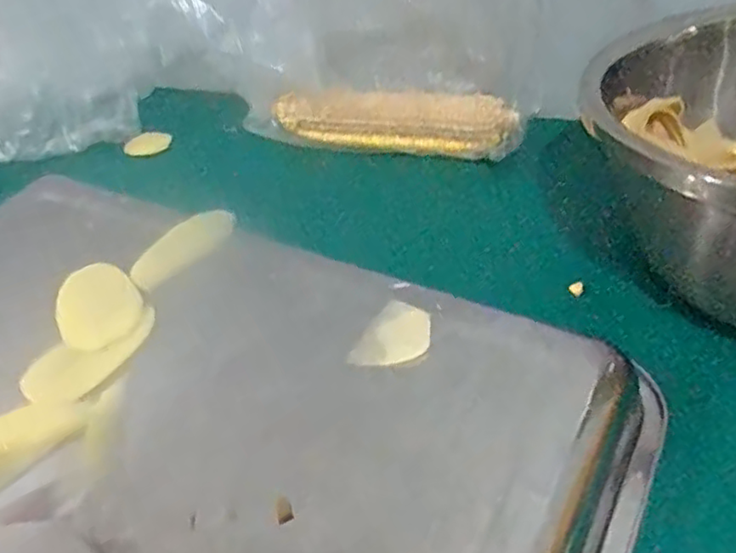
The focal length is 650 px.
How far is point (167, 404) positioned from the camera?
32.6cm

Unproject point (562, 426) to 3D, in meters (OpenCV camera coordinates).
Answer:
(0.087, 0.067, 0.292)

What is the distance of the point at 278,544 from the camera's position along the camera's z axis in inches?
10.62

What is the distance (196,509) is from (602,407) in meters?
0.193

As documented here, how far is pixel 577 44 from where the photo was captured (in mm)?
550

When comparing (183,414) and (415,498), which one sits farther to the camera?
(183,414)

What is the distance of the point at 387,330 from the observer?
0.345 meters

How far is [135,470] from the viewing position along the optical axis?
297mm

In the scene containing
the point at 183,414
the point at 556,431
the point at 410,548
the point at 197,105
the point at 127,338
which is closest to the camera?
the point at 410,548

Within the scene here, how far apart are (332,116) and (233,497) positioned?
0.372 meters

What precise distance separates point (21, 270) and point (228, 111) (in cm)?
24.4

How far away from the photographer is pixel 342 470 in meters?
0.292

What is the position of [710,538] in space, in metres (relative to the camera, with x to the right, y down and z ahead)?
(0.156, 0.119, 0.298)

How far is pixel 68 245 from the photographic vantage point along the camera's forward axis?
458 mm

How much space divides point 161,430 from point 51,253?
0.661ft

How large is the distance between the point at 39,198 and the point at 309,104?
23.4 centimetres

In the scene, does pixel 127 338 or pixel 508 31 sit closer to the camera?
pixel 127 338

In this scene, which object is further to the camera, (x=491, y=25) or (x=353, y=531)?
(x=491, y=25)

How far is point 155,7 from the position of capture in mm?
567

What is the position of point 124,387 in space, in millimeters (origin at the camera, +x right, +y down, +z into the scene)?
(-126, 57, 337)

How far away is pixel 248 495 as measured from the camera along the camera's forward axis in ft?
0.942

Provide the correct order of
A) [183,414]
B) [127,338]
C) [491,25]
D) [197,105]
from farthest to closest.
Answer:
1. [197,105]
2. [491,25]
3. [127,338]
4. [183,414]

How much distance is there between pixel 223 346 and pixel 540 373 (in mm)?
165
